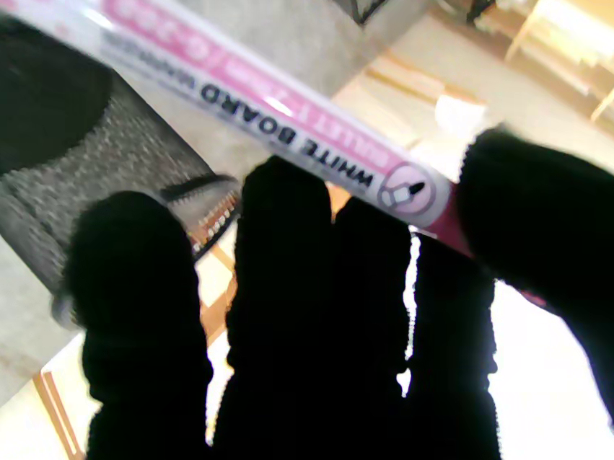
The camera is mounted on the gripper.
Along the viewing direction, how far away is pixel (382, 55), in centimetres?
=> approx. 45.4 centimetres
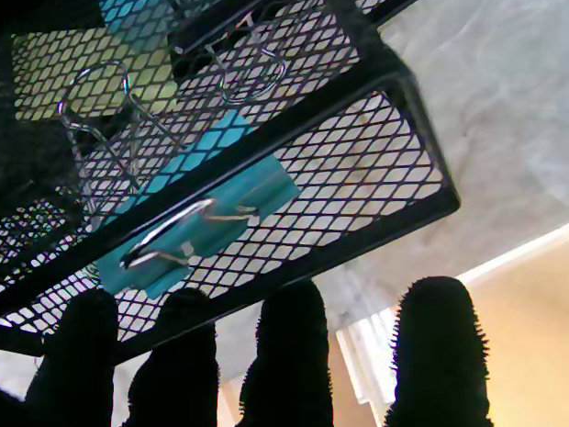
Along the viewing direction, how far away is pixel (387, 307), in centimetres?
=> approx. 45.9 centimetres
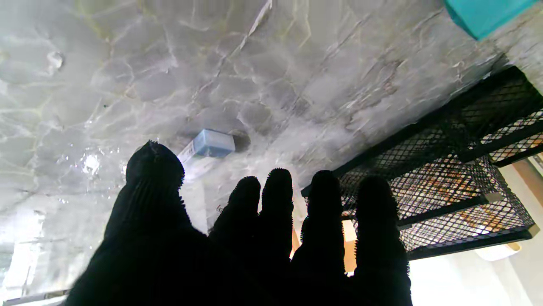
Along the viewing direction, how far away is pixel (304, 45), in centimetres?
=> approx. 9.3 centimetres
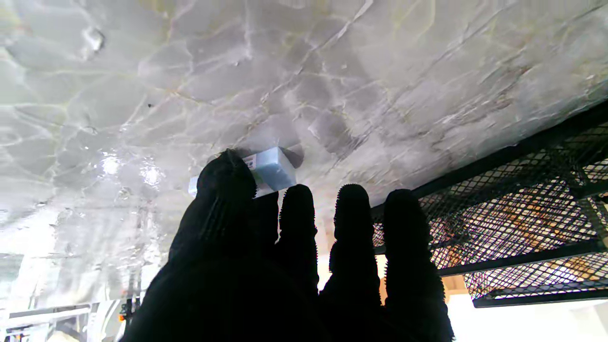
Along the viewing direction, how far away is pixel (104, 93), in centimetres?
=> approx. 7.7 centimetres
